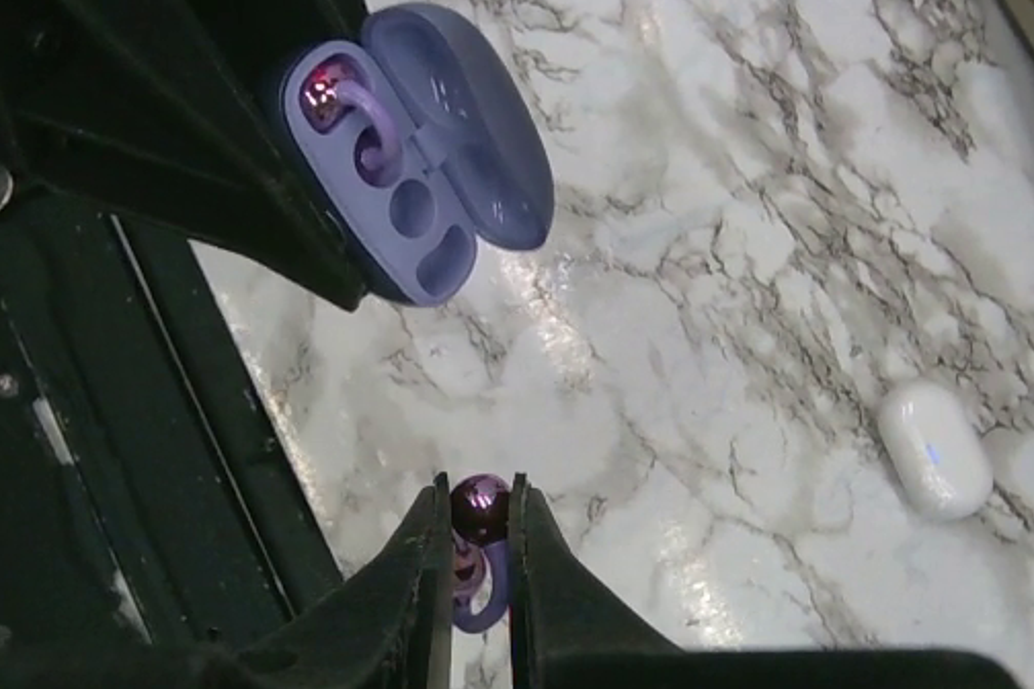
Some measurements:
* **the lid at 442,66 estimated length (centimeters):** 6
